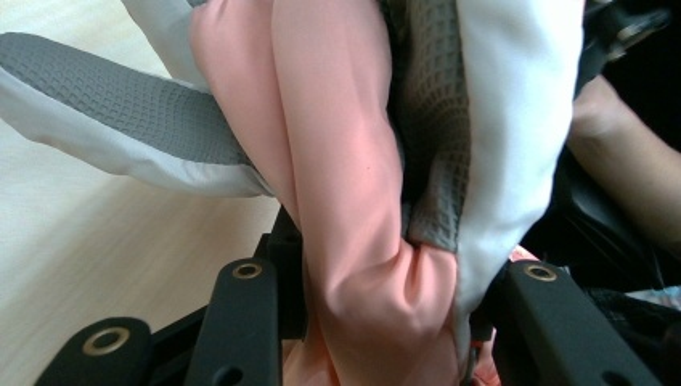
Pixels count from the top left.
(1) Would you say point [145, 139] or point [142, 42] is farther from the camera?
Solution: point [142, 42]
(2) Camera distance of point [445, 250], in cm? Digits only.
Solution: 6.8
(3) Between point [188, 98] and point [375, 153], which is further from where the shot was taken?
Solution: point [188, 98]
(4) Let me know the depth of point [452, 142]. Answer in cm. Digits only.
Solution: 6.7
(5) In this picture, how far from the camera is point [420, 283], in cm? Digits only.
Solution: 6.7
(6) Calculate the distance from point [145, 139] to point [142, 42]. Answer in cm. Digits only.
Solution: 14.2
